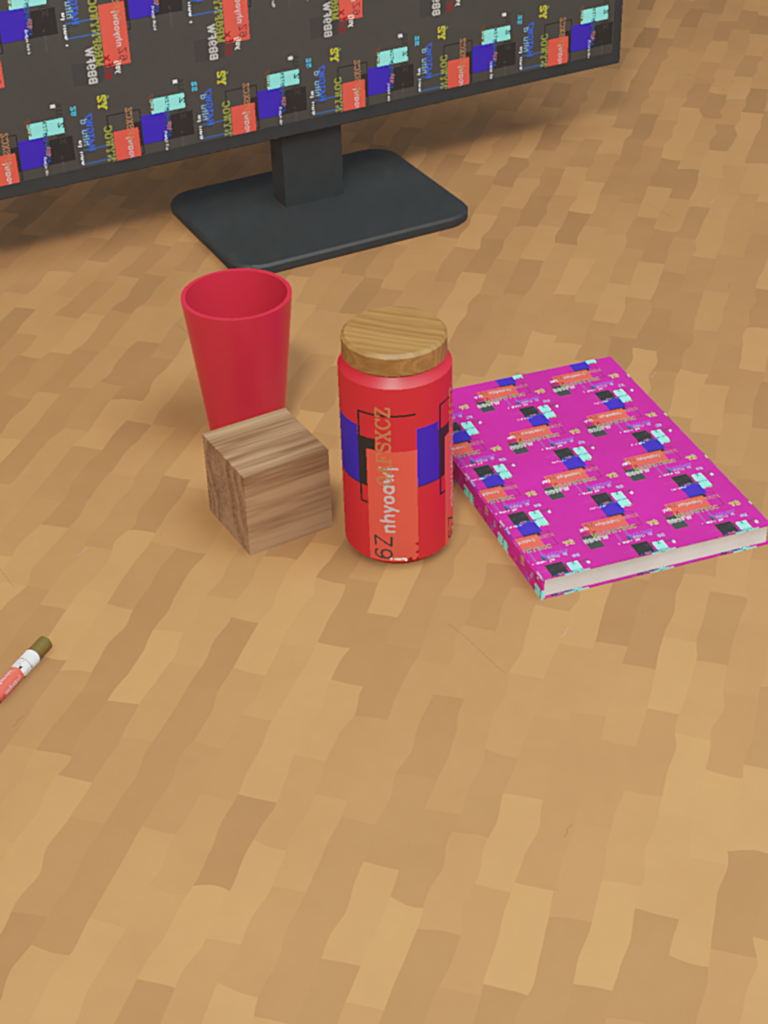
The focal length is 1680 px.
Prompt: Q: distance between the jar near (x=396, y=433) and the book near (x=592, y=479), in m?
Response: approx. 0.16 metres

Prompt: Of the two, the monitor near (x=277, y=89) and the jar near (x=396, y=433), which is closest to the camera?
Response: the jar

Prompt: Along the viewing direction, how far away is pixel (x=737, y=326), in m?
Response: approx. 1.26 metres

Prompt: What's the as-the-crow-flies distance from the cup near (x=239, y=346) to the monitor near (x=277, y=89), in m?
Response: approx. 0.36 metres

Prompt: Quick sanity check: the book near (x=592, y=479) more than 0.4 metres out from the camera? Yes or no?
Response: yes

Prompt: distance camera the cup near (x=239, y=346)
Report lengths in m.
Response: approx. 1.09 metres

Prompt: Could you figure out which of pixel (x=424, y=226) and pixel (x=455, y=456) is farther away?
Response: pixel (x=424, y=226)

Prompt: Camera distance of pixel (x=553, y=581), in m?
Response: approx. 0.99 metres

